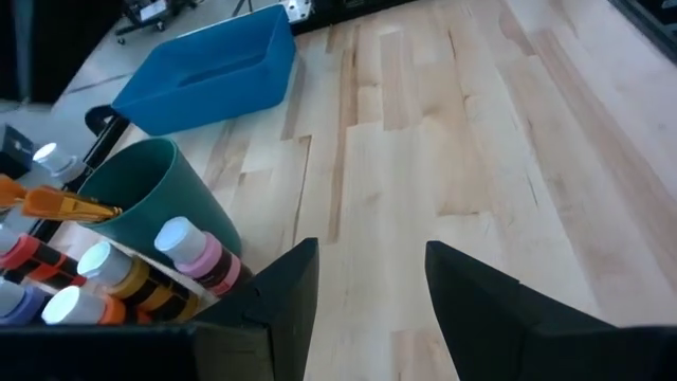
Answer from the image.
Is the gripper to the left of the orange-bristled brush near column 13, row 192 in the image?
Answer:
nope
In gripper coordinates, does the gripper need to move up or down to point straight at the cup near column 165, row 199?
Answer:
To aim directly at the cup near column 165, row 199, the end effector must shift, in its own frame, down.
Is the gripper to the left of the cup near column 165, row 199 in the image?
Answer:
nope
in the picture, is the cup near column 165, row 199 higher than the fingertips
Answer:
Yep.
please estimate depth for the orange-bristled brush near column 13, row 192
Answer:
The estimated depth of the orange-bristled brush near column 13, row 192 from the camera is 20.9 centimetres.
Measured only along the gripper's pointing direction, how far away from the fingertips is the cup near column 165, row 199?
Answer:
The approach depth from the fingertips to the cup near column 165, row 199 is about 12.6 centimetres.
